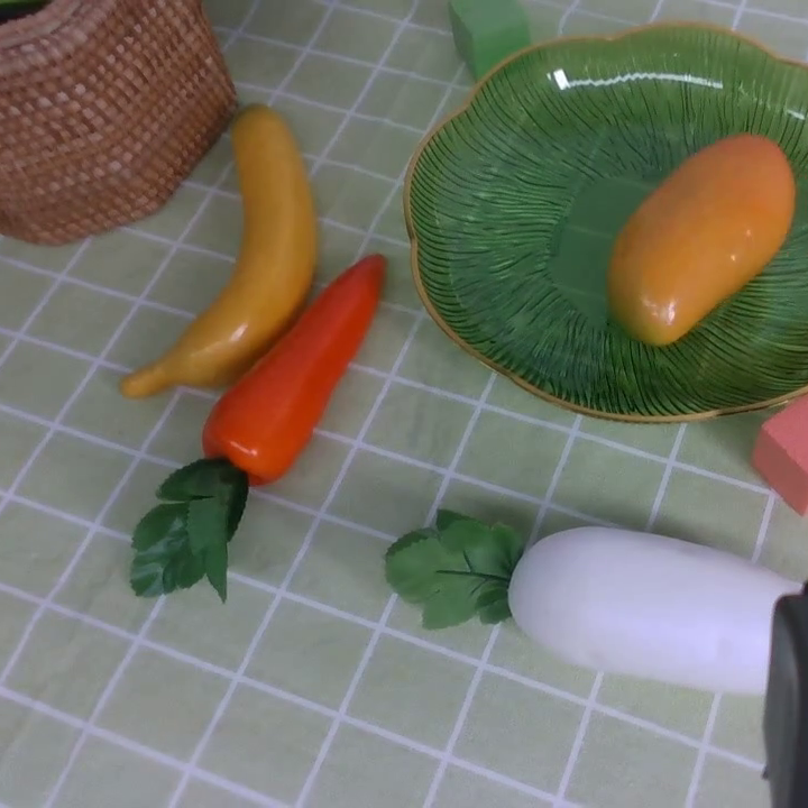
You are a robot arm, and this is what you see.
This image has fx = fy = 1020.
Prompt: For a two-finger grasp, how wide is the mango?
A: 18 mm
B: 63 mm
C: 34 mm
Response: B: 63 mm

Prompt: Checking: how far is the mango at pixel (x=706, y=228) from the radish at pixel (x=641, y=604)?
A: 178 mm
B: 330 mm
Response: A: 178 mm

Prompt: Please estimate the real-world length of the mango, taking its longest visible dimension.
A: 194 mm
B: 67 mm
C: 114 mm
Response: C: 114 mm

